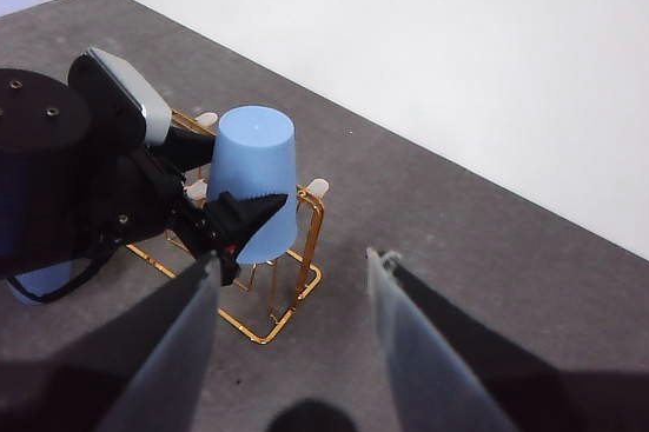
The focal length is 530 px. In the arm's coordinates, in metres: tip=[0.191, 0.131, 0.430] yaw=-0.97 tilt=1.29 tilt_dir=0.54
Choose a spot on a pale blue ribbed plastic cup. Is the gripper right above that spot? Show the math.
Pale blue ribbed plastic cup: at (255, 144)
Going straight down, the gripper lands: below the picture
Error right in the picture ~ -0.010 m
Error up in the picture ~ 0.196 m
Picture right, in the arm's axes = (cos(yaw), sin(yaw)) = (cos(-0.97), sin(-0.97)) = (0.565, -0.825)
Picture up, in the arm's axes = (-sin(yaw), cos(yaw)) = (0.825, 0.565)
Move = error right * picture right + error up * picture up = -0.010 * (0.565, -0.825) + 0.196 * (0.825, 0.565) = (0.156, 0.119) m
New position = tip + move = (0.191, 0.131) + (0.156, 0.119) = (0.347, 0.250) m
Length of the move = sqrt(0.156**2 + 0.119**2) = 0.196 m
Lined up (within 0.02 m)? 0.196 >= 0.02, so no
